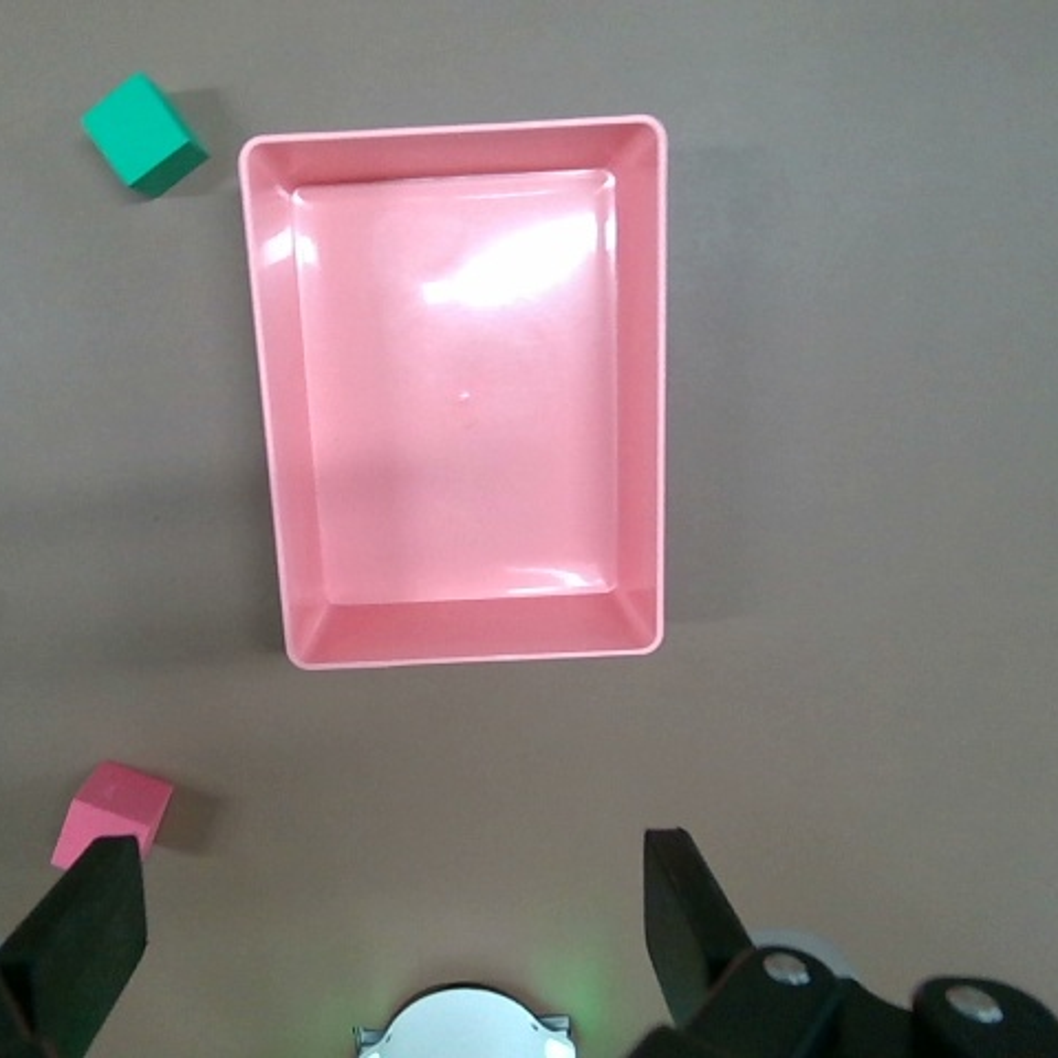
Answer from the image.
the pink tray est. width	0.243 metres
